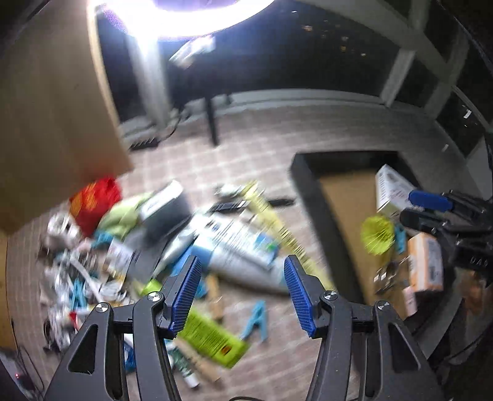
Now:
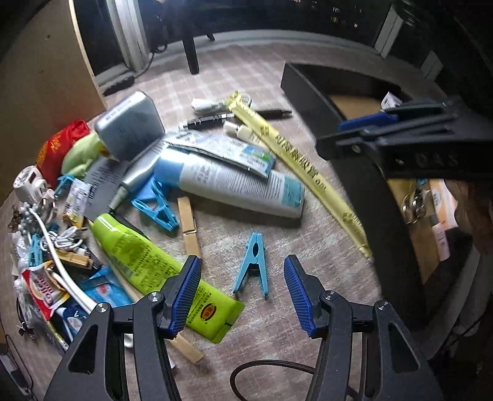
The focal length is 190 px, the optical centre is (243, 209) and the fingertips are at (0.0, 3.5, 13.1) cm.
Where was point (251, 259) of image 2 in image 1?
[256, 317]
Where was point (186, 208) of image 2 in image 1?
[214, 282]
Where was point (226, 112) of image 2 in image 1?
[243, 199]
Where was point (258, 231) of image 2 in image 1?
[263, 299]
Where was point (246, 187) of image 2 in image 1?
[256, 270]
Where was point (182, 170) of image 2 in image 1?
[212, 256]
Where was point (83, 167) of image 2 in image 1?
[121, 230]
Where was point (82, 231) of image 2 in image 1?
[125, 285]
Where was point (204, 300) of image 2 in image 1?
[223, 343]
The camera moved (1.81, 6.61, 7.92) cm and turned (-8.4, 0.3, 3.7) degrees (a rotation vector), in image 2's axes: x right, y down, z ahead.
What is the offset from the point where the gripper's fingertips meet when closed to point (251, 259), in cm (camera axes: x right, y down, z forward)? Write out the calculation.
In image 1: (256, 317)
Lens distortion: too large to triangulate
Estimated depth ≈ 17.0 cm
Right of the camera ≈ 0.8 cm
Down from the camera ≈ 4.6 cm
From the fingertips = (right, down, depth) − fingertips = (0.8, 4.6, 17.0) − (0.0, 3.5, 13.1) = (0.8, 1.1, 3.9) cm
If I closed now, would that point be between the fingertips? no
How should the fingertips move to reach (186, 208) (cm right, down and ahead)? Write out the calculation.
In image 1: (214, 282)
Lens distortion: too large to triangulate
Estimated depth ≈ 17.9 cm
Right of the camera = (x − centre x) × depth ÷ focal length = (186 − 243) × 17.9 ÷ 190 = -5.4 cm
Down from the camera = (y − centre y) × depth ÷ focal length = (208 − 209) × 17.9 ÷ 190 = -0.1 cm
From the fingertips = (right, down, depth) − fingertips = (-5.4, -0.1, 17.9) − (0.0, 3.5, 13.1) = (-5.4, -3.6, 4.8) cm
If I closed now, would that point be between the fingertips? no
